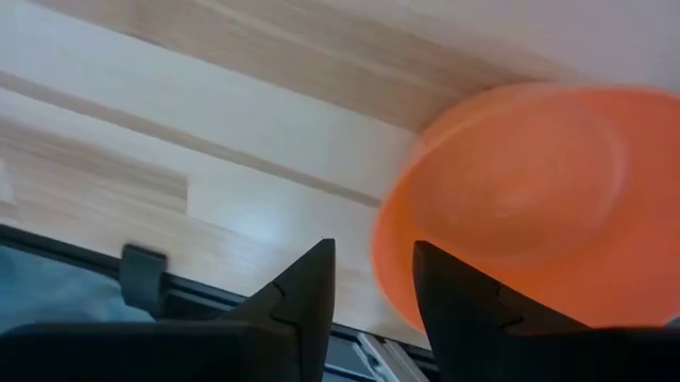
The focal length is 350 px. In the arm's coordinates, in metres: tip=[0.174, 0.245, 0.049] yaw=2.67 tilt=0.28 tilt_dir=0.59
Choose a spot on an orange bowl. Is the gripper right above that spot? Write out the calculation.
Orange bowl: pixel (537, 189)
Spot straight below the gripper: (380, 165)
Error right in the image ≈ 0.068 m
Error up in the image ≈ -0.006 m
Image right, in the arm's axes = (cos(yaw), sin(yaw)) = (cos(2.67), sin(2.67)) = (-0.891, 0.454)
Image up, in the arm's axes = (-sin(yaw), cos(yaw)) = (-0.454, -0.891)
Move = error right × image right + error up × image up = 0.068 × (-0.891, 0.454) + (-0.006) × (-0.454, -0.891) = (-0.058, 0.036) m
Goal = tip + move = (0.174, 0.245) + (-0.058, 0.036) = (0.116, 0.281) m
Length of the move = √((-0.058)² + 0.036²) = 0.068 m
Lined up (within 0.02 m)? 0.068 ≥ 0.02, so no
